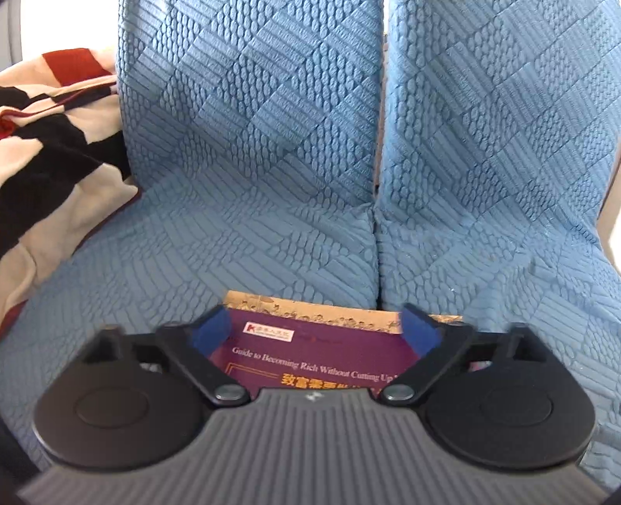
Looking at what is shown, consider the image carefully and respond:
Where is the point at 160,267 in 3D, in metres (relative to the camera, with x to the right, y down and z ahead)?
(-0.161, 0.026, 0.267)

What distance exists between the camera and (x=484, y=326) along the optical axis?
0.205 meters

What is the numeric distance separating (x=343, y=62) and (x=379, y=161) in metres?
0.115

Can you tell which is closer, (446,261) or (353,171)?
(446,261)

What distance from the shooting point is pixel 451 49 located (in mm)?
209

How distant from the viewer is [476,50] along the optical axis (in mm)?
206

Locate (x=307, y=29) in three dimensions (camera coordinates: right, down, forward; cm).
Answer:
(-0.8, -22.2, 24.0)

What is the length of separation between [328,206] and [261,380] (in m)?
0.244

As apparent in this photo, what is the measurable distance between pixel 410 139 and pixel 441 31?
0.120m

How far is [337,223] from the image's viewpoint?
1.041ft

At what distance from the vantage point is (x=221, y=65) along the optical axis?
277 millimetres

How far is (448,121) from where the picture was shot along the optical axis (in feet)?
0.829

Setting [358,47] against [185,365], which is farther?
[358,47]

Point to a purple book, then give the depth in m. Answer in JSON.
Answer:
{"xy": [310, 349], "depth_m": 0.142}

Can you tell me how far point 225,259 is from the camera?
0.911ft

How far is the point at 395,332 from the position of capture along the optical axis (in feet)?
0.471

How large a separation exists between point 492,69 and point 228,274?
34.0 centimetres

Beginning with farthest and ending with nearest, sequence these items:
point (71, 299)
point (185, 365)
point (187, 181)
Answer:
point (187, 181) → point (71, 299) → point (185, 365)
